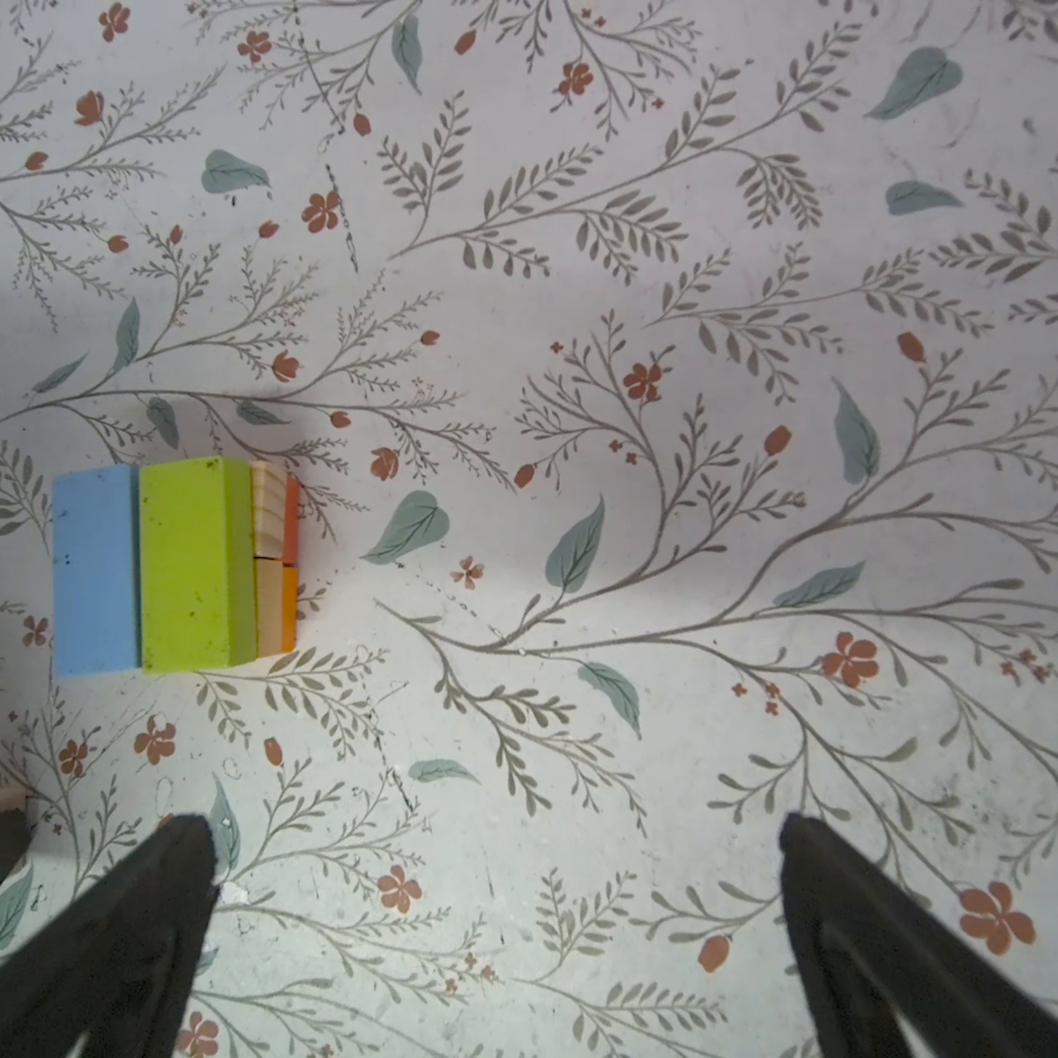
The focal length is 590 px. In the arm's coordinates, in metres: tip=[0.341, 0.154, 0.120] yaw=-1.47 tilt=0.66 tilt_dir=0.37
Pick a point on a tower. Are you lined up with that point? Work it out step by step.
Tower: pixel (170, 569)
Going straight down, the gripper lands at: (556, 732)
Offset right in the image ≈ -0.112 m
Offset up in the image ≈ 0.049 m
Image right, in the arm's axes = (cos(yaw), sin(yaw)) = (cos(-1.47), sin(-1.47)) = (0.101, -0.995)
Image up, in the arm's axes = (-sin(yaw), cos(yaw)) = (0.995, 0.101)
Move = offset right * image right + offset up * image up = -0.112 * (0.101, -0.995) + 0.049 * (0.995, 0.101) = (0.037, 0.116) m
New position = tip + move = (0.341, 0.154) + (0.037, 0.116) = (0.378, 0.270) m
Length of the move = sqrt(0.037^2 + 0.116^2) = 0.122 m
Lined up (within 0.02 m)? 0.122 >= 0.02, so no
